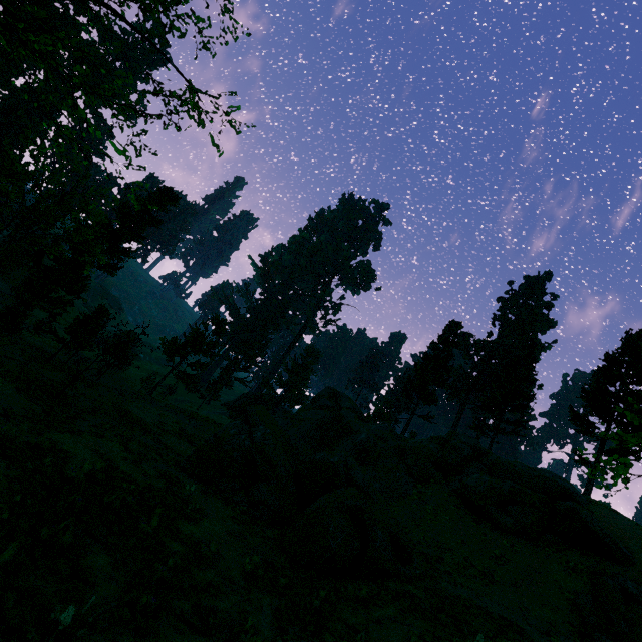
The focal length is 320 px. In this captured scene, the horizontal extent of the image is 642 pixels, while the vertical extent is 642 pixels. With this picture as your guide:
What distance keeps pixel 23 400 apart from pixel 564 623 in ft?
84.9

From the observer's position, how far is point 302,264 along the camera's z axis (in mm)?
71062

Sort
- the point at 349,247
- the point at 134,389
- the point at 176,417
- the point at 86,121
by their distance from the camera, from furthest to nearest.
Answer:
the point at 349,247 > the point at 134,389 > the point at 176,417 > the point at 86,121

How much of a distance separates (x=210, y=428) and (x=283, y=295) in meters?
41.7

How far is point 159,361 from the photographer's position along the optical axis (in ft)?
219

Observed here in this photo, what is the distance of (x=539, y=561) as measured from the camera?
1631cm

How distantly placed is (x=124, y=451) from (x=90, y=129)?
12805 mm

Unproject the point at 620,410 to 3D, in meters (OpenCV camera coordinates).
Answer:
(5.60, 1.68, 6.01)

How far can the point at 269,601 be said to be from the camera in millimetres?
9383

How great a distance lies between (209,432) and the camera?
32.4 meters

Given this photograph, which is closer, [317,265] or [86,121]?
[86,121]

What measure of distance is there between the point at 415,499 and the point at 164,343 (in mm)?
27327

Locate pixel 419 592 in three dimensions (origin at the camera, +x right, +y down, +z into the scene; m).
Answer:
(3.91, 10.75, 12.72)

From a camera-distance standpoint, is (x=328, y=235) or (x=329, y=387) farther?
(x=328, y=235)

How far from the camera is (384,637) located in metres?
9.62

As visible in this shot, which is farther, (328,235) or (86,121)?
(328,235)

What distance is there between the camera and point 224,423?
128ft

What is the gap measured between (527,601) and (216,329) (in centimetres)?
3243

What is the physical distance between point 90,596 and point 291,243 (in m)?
75.8

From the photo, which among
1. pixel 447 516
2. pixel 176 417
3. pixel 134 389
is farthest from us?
pixel 134 389

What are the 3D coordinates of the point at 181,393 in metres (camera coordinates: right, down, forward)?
(-25.00, 12.99, 57.34)

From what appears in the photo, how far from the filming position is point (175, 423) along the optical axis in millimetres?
27812

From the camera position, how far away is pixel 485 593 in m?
14.4
